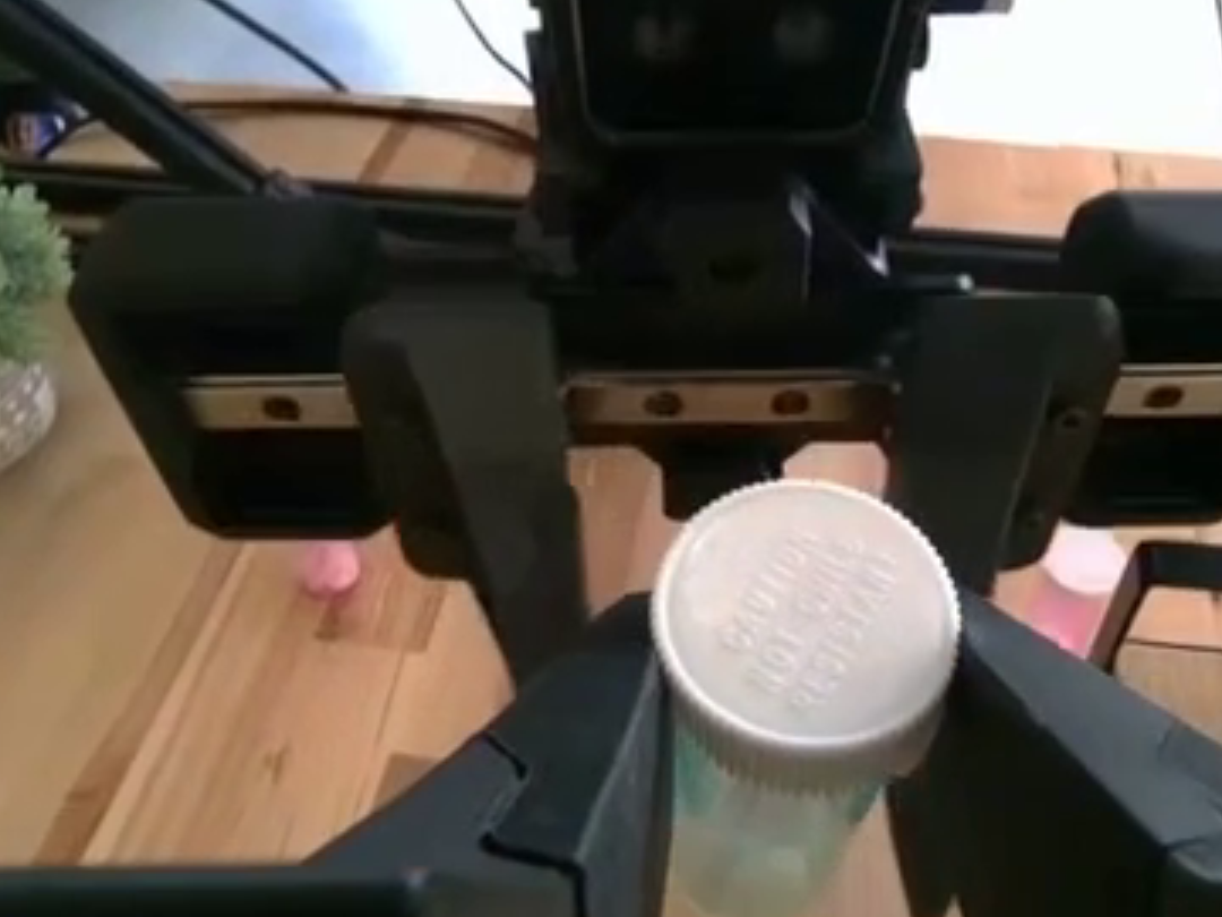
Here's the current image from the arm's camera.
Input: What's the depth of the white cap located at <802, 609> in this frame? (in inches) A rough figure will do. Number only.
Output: 4
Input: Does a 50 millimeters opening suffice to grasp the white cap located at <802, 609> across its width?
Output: yep
